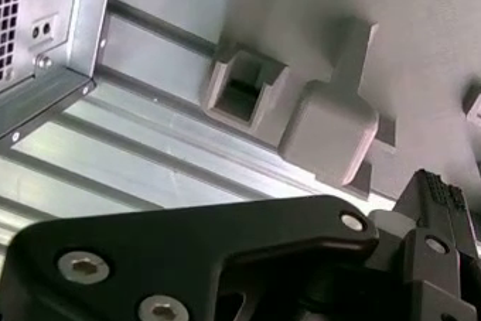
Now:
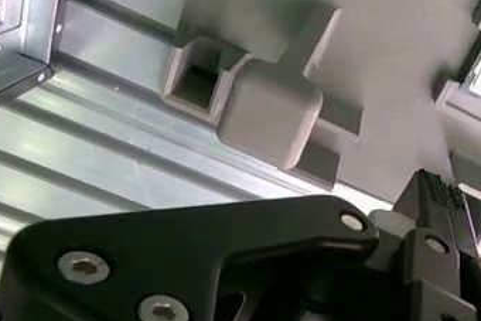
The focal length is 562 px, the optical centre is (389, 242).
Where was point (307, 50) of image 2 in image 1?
[356, 68]
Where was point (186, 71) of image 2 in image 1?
[227, 85]
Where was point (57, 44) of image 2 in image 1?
[100, 58]
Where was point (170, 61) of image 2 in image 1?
[214, 76]
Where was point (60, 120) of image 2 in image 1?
[99, 131]
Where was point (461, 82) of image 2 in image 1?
out of view
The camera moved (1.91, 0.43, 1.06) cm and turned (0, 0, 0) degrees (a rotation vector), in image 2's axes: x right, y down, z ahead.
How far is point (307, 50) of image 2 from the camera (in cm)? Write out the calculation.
Match in image 1: (356, 68)
Lens distortion: small
Without the rotation = (356, 68) rotated by (0, 0, 0) degrees = (356, 68)
Disparity in x = 356 - 307 = 49 px
Pixels from centre = 356 - 389 = -33 px
Depth = (focal length * move right - pixels from centre * move ahead) / disparity = (562 * 1.91 - (-33) * 1.06) / 49 = (1073.42 - (-34.98)) / 49 = 1108.4 / 49 = 22.6 cm
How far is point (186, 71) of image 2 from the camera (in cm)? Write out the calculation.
Match in image 1: (227, 85)
Lens distortion: small
Without the rotation = (227, 85) rotated by (0, 0, 0) degrees = (227, 85)
Disparity in x = 227 - 186 = 41 px
Pixels from centre = 227 - 389 = -162 px
Depth = (focal length * move right - pixels from centre * move ahead) / disparity = (562 * 1.91 - (-162) * 1.06) / 41 = (1073.42 - (-171.72)) / 41 = 1245.14 / 41 = 30.4 cm
